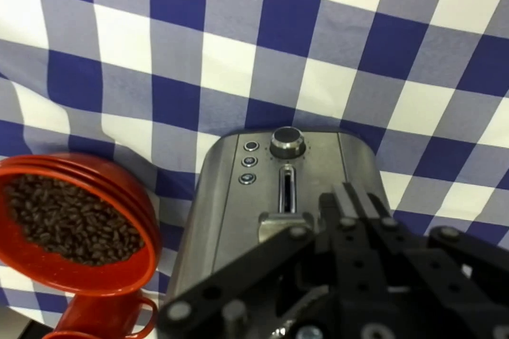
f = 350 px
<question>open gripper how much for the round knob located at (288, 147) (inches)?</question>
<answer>0.9</answer>
